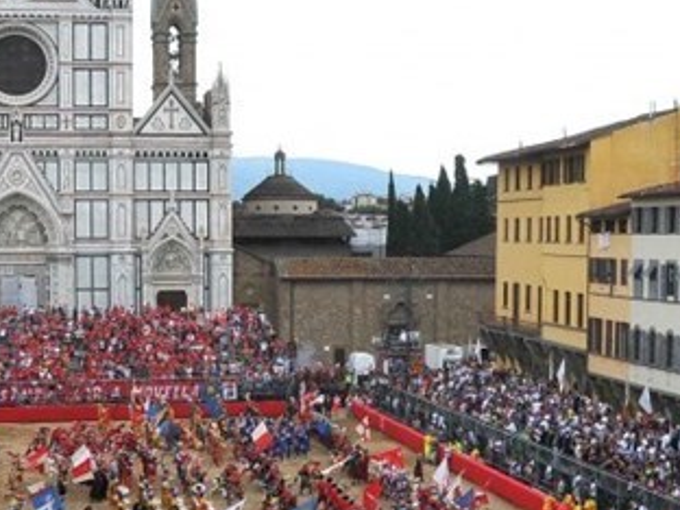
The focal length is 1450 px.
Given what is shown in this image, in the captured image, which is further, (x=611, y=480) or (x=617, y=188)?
(x=617, y=188)

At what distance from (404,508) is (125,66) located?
47249mm

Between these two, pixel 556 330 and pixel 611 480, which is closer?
pixel 611 480

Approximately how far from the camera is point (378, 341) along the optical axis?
76657 mm

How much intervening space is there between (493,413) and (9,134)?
37.1 metres

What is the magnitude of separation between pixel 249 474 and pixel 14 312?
29.3 m

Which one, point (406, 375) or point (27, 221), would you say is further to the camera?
point (27, 221)

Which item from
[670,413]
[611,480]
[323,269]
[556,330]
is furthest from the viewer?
[323,269]

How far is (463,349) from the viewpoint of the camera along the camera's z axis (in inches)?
2861

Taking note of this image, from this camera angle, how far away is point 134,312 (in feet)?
248

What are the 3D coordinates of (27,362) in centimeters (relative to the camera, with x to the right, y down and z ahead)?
(-1380, 476, 6387)

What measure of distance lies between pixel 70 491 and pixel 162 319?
89.8 feet

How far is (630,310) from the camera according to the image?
181ft

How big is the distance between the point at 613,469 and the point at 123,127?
4534cm

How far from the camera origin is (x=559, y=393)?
54905 mm

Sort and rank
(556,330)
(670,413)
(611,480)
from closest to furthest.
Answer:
(611,480), (670,413), (556,330)

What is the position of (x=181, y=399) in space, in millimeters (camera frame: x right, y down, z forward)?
(-6491, 5953, 59465)

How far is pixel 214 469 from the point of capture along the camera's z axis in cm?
4878

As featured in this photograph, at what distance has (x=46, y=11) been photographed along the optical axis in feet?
259

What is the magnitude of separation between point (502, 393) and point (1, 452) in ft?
61.6

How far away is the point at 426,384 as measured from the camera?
60.6m

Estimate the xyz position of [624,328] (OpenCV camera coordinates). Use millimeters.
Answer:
(10903, 2802, 55666)

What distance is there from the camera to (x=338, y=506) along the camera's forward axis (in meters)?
39.4
